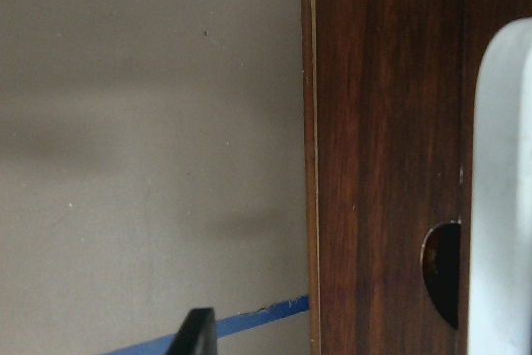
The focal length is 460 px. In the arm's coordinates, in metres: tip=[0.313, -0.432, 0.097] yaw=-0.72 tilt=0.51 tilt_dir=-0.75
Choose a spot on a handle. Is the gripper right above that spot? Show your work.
Handle: pixel (500, 201)
Spot straight below the gripper: (251, 232)
Error right in the image ≈ -0.004 m
Error up in the image ≈ 0.052 m
Image right, in the arm's axes = (cos(yaw), sin(yaw)) = (cos(-0.72), sin(-0.72)) = (0.752, -0.659)
Image up, in the arm's axes = (-sin(yaw), cos(yaw)) = (0.659, 0.752)
Move = error right * image right + error up * image up = -0.004 * (0.752, -0.659) + 0.052 * (0.659, 0.752) = (0.031, 0.042) m
Target = tip + move = (0.313, -0.432) + (0.031, 0.042) = (0.344, -0.390) m
Distance to move = sqrt(0.031^2 + 0.042^2) = 0.052 m
Lined up (within 0.02 m)? 0.052 >= 0.02, so no
